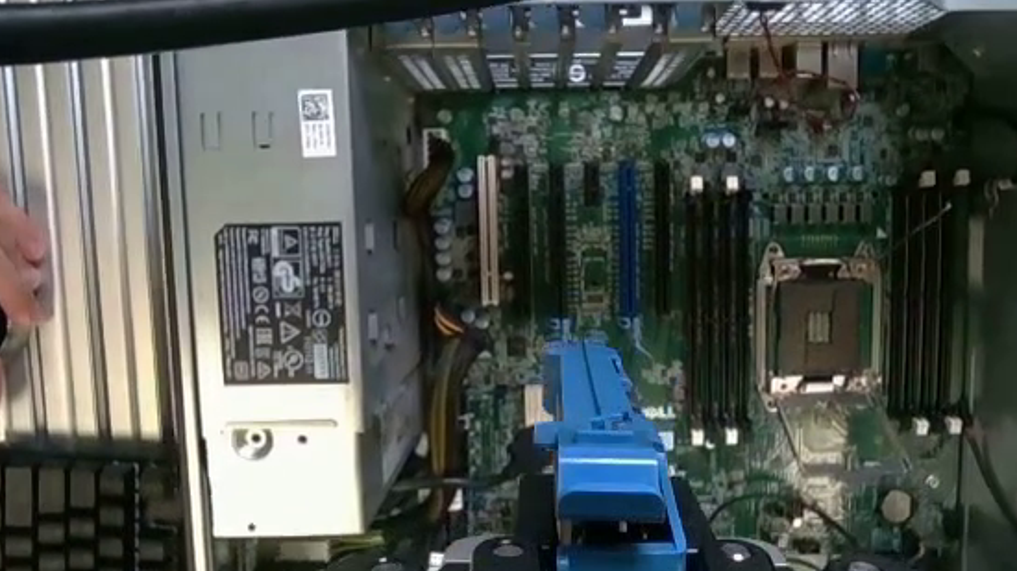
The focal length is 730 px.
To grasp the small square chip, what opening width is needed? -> 5.2 centimetres
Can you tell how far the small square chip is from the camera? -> 44.4 centimetres
